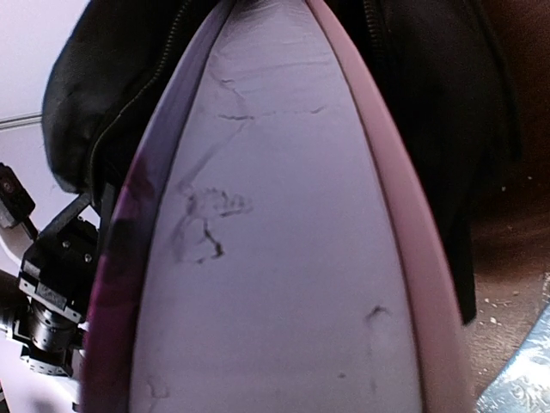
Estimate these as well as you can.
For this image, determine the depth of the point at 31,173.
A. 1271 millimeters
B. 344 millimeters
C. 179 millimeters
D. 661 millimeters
D. 661 millimeters
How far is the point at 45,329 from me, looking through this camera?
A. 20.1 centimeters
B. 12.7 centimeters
A. 20.1 centimeters
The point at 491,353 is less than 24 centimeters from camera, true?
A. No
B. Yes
B. Yes
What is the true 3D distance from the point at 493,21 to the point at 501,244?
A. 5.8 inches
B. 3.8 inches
A. 5.8 inches
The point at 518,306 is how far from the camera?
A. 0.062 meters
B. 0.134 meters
B. 0.134 meters
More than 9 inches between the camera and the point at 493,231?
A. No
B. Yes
A. No
